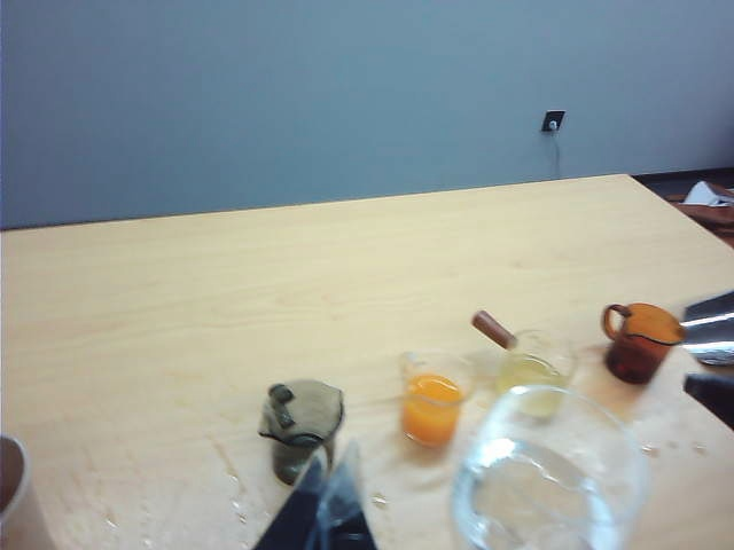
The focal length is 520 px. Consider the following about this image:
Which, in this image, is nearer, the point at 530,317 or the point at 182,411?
the point at 182,411

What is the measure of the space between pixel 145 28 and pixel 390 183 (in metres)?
1.013

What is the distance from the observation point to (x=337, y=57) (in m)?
1.704

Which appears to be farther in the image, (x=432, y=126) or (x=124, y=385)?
(x=432, y=126)

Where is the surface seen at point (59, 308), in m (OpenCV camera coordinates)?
(-0.318, 0.033, 0.524)

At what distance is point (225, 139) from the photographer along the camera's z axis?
171.0cm

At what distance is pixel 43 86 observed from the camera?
55.42 inches

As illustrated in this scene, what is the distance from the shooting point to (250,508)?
38.6 cm

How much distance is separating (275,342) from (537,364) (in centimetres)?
25.7

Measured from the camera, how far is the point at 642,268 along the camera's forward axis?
687 mm

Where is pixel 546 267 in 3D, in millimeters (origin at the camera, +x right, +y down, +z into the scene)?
(217, -11, 668)

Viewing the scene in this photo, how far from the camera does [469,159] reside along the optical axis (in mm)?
2201

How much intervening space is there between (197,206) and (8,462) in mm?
1597

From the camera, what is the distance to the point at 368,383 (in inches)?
19.25

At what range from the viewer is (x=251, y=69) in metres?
1.608

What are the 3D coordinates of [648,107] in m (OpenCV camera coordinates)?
(1.234, -0.770, 2.378)

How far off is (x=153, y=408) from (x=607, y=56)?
226.0cm

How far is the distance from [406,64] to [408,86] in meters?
0.078

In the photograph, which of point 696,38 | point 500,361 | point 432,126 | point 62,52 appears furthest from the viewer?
point 696,38

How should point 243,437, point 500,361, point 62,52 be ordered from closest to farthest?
point 243,437, point 500,361, point 62,52

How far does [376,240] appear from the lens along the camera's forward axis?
0.679 meters

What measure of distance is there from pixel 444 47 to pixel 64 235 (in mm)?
1561

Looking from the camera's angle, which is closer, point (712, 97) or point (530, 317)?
point (530, 317)
